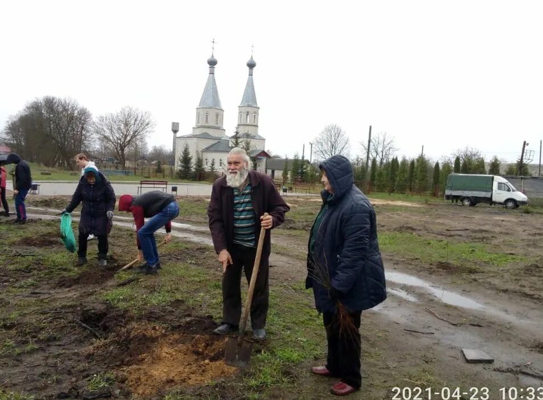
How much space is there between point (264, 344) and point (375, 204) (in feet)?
77.9

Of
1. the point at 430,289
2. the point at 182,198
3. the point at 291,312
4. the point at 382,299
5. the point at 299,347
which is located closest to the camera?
the point at 382,299

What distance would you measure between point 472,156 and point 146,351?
5787 centimetres

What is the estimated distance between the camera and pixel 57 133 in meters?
54.6

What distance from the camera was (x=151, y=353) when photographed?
12.5 ft

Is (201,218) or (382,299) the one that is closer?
(382,299)

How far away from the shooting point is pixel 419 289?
6953 millimetres

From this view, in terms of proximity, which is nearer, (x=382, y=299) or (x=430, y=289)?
(x=382, y=299)

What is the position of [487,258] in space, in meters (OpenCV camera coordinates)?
(4.84, 1.32, 9.61)

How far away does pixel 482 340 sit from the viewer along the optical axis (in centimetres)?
484

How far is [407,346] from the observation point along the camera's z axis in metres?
4.51

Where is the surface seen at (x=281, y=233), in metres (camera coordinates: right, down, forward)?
(0.30, 1.00, 12.64)

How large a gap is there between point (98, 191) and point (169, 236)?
1.36 metres

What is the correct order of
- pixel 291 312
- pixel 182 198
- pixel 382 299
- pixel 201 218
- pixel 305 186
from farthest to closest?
pixel 305 186 → pixel 182 198 → pixel 201 218 → pixel 291 312 → pixel 382 299

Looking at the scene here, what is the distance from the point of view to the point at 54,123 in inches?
2130

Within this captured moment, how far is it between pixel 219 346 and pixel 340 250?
1593mm

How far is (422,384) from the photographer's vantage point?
3.64 meters

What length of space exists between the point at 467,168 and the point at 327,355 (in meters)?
41.9

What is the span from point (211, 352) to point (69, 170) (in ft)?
184

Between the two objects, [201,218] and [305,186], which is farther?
[305,186]

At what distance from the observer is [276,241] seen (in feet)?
36.6

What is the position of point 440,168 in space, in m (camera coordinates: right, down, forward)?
(17.62, -3.36, 44.36)

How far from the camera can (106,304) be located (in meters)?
5.04
